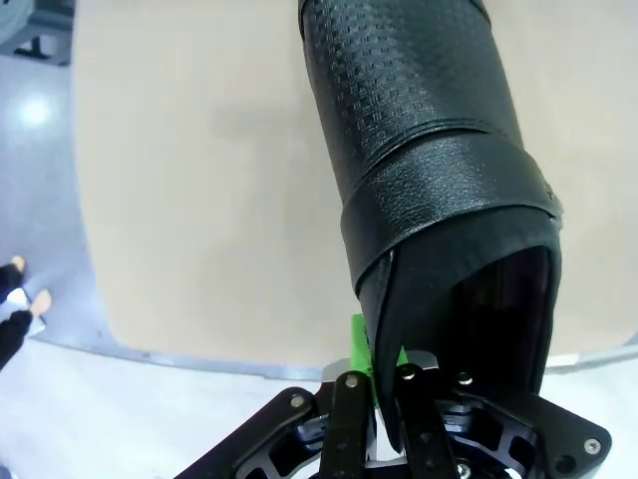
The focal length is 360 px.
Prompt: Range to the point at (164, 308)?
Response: Roughly 29.0 centimeters

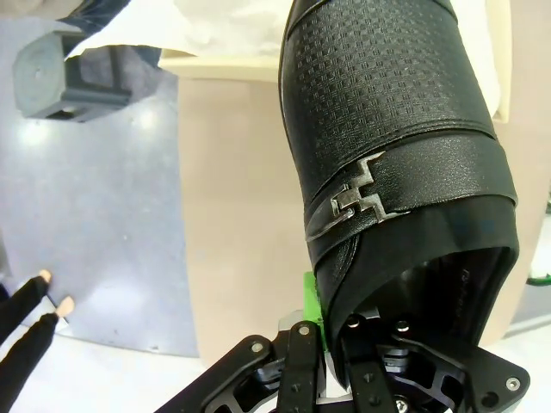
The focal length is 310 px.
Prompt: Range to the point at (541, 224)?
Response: Roughly 42.2 centimeters

